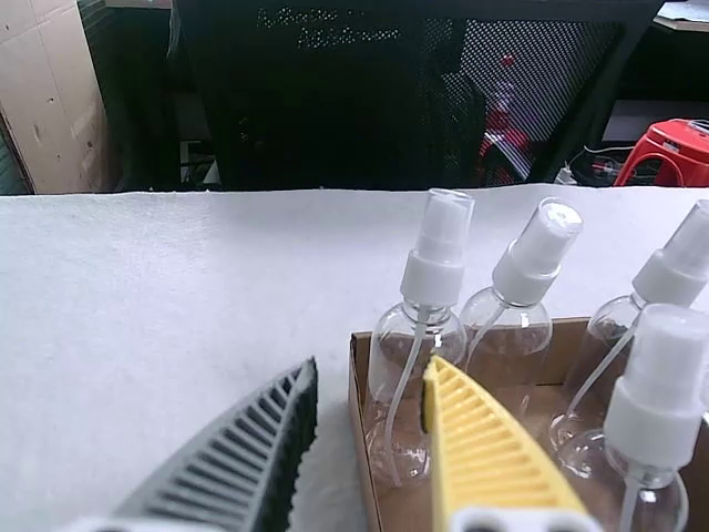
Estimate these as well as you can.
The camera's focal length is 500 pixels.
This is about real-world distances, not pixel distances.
Point <400, 442> and point <54, 120> sit about 1132 mm from each other.
Point <49, 477> lies at a distance from point <286, 200> of about 311 mm.
The actual distance between point <281, 30> and point <20, 126> is close to 730 mm.
The camera is separated from point <286, 200> by 499 mm.
The extra depth of point <20, 126> over point <49, 477> is 687 mm.
Seen from the camera, point <400, 442> lies at a depth of 247 mm.
